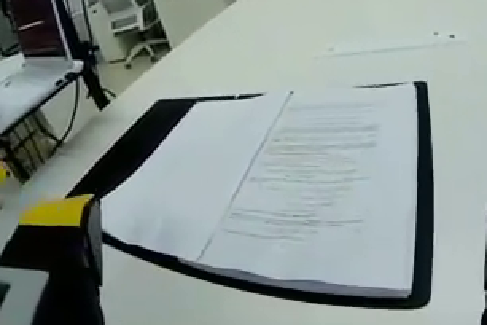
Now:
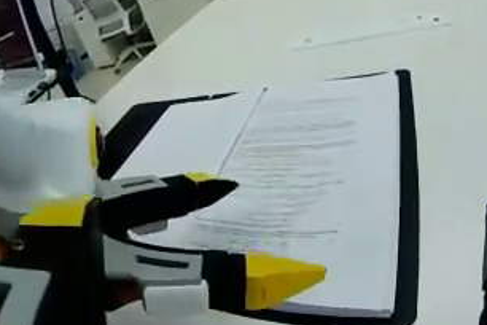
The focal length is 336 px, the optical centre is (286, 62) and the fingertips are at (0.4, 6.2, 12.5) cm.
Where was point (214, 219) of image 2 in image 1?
[245, 208]
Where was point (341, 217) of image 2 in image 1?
[365, 210]
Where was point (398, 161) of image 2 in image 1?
[416, 163]
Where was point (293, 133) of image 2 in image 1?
[319, 133]
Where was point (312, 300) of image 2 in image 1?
[337, 280]
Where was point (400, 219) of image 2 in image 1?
[417, 213]
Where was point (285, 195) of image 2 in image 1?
[313, 188]
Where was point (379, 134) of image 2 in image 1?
[399, 138]
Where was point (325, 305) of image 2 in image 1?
[347, 285]
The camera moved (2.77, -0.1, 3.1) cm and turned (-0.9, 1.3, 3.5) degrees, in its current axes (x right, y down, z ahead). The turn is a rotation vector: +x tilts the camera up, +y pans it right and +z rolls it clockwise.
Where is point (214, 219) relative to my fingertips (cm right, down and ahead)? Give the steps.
Same point in image 1: (245, 208)
Lens distortion: too large to triangulate
Depth ≈ 28.4 cm
Right of the camera ≈ -6.8 cm
Down from the camera ≈ 14.6 cm
Offset = (right, down, depth) - fingertips = (-6.8, 14.6, 28.4) - (0.4, 6.2, 12.5) = (-7.2, 8.4, 15.9) cm
Between the fingers? no
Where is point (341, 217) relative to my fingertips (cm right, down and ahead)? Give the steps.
Same point in image 1: (365, 210)
Lens distortion: too large to triangulate
Depth ≈ 24.6 cm
Right of the camera ≈ 4.4 cm
Down from the camera ≈ 12.4 cm
Offset = (right, down, depth) - fingertips = (4.4, 12.4, 24.6) - (0.4, 6.2, 12.5) = (4.0, 6.2, 12.1) cm
Between the fingers? no
